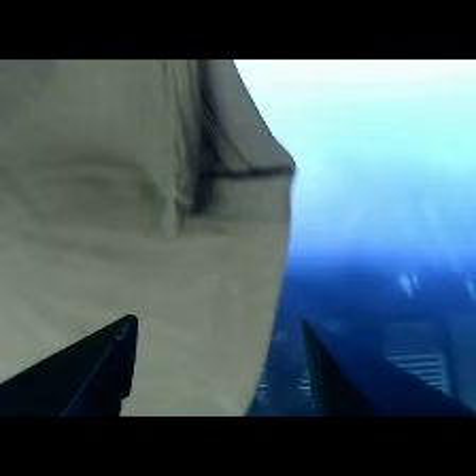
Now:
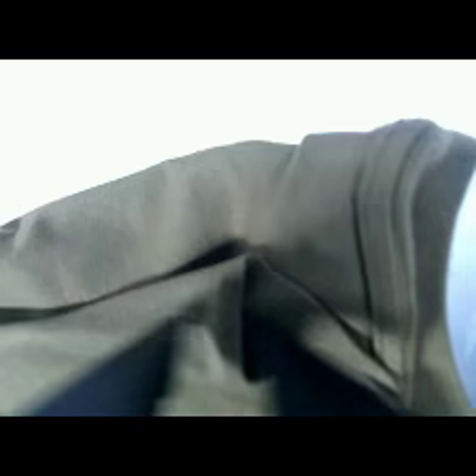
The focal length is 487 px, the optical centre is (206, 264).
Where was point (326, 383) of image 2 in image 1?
on the gripper
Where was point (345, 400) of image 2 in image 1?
on the gripper
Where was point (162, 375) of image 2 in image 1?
on the gripper
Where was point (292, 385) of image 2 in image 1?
on the gripper
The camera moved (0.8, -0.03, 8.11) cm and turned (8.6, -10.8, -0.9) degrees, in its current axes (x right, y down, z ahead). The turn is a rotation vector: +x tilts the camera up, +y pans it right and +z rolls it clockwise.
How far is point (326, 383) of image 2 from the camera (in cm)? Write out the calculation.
In image 1: it moves with the camera, so can't triangulate
Depth ≈ 11.3 cm
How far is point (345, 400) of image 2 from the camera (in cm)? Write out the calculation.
In image 1: it moves with the camera, so can't triangulate
Depth ≈ 10.5 cm
